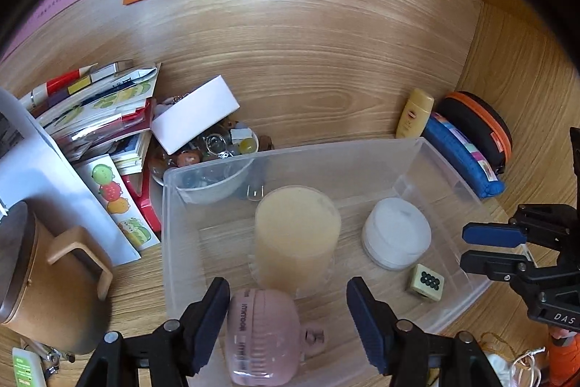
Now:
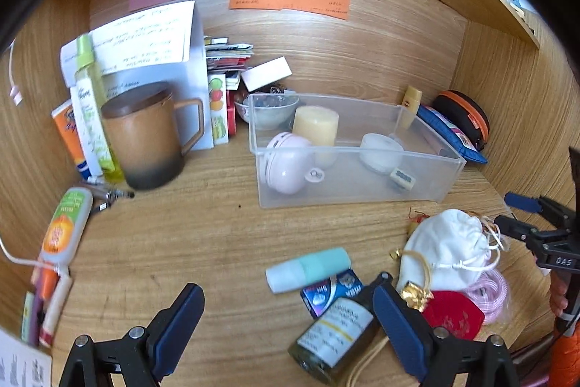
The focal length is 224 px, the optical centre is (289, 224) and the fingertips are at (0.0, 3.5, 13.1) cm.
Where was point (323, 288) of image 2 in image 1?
out of view
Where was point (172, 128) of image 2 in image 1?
[65, 291]
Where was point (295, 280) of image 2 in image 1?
out of view
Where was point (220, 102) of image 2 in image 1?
[122, 201]
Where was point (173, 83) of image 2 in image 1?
[37, 198]
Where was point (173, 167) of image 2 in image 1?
[100, 319]
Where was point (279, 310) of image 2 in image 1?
out of view
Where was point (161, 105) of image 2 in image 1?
[28, 287]
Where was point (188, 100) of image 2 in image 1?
[62, 240]
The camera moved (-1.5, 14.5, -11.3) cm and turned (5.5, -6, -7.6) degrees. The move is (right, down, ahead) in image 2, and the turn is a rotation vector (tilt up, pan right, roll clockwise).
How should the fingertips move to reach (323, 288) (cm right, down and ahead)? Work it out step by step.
Same point in image 1: out of view, so can't triangulate
Depth by eye: about 17.1 cm
Right of the camera: about 2.7 cm
Down from the camera: about 5.1 cm
Offset = (right, down, depth) - fingertips = (2.7, 5.1, 17.1) - (0.0, 3.5, 13.1) = (2.7, 1.6, 4.0) cm
If I closed now, would that point be between the fingertips? no
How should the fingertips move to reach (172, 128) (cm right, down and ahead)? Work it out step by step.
Same point in image 1: (65, 291)
Lens distortion: too large to triangulate
Depth by eye: about 21.3 cm
Right of the camera: about -13.4 cm
Down from the camera: about -11.0 cm
Offset = (right, down, depth) - fingertips = (-13.4, -11.0, 21.3) - (0.0, 3.5, 13.1) = (-13.4, -14.5, 8.2) cm
If I closed now, would that point be between the fingertips? no
